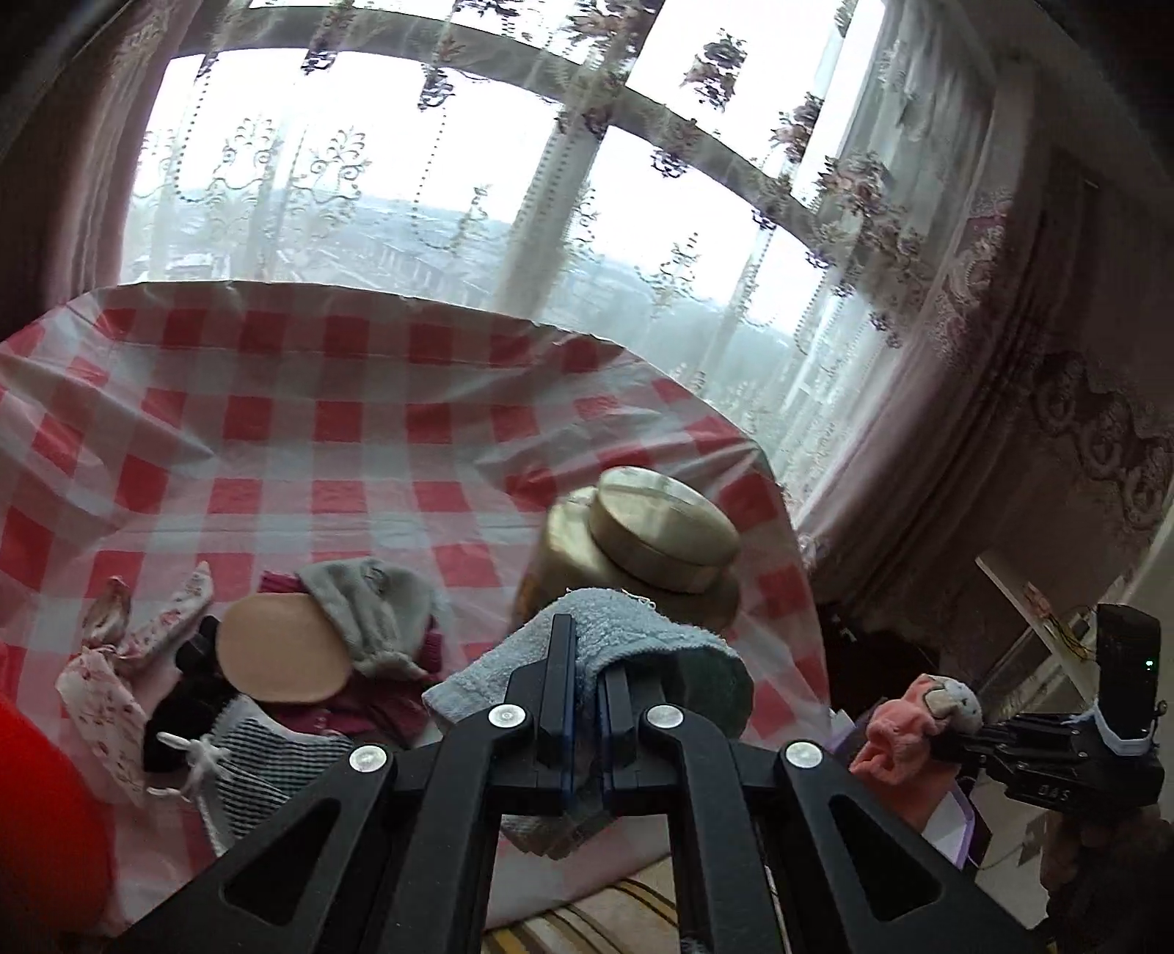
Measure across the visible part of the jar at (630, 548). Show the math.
Real span: about 12.0 cm
Opposite edges: (535, 547), (737, 551)
Span in the image = sqrt((737 - 535)^2 + (551 - 547)^2) = 202 px
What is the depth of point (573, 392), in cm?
61.7
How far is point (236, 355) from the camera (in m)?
0.40
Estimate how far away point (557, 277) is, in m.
0.67
